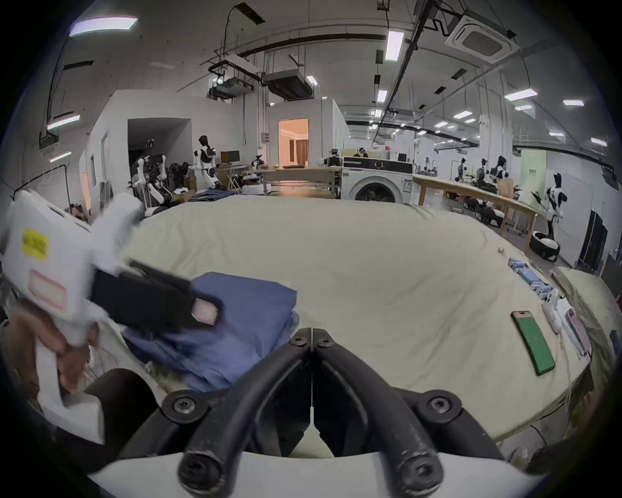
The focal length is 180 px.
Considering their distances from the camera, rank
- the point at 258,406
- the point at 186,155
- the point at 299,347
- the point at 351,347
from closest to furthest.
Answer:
the point at 258,406 < the point at 299,347 < the point at 351,347 < the point at 186,155

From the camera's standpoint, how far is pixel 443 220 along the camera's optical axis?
0.74 metres

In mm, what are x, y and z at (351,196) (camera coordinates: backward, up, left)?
(-1352, 404, -308)

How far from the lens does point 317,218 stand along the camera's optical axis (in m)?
0.71

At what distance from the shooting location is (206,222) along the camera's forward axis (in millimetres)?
674

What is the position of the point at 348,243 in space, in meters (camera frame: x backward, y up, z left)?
(-0.511, 0.015, -0.104)

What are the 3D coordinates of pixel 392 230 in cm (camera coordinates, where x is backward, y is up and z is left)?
(-60.4, 6.6, -28.5)

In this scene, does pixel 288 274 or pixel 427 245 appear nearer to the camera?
pixel 288 274

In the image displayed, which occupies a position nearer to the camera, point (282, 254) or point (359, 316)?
point (359, 316)

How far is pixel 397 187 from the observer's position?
124.2 centimetres

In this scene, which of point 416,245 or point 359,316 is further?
point 416,245

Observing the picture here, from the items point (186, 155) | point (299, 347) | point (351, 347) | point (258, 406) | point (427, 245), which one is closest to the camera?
point (258, 406)

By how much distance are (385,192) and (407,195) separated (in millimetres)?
176

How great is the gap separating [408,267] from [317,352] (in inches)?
15.54

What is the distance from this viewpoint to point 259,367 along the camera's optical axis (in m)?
0.07

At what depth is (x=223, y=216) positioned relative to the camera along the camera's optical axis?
746 mm

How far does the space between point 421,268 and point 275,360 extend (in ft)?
1.41

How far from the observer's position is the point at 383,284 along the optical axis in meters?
0.35

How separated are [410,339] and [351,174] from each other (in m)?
1.28

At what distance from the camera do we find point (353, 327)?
256mm

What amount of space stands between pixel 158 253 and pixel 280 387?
590 mm

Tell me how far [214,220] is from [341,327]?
66.4cm

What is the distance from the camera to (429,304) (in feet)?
0.94
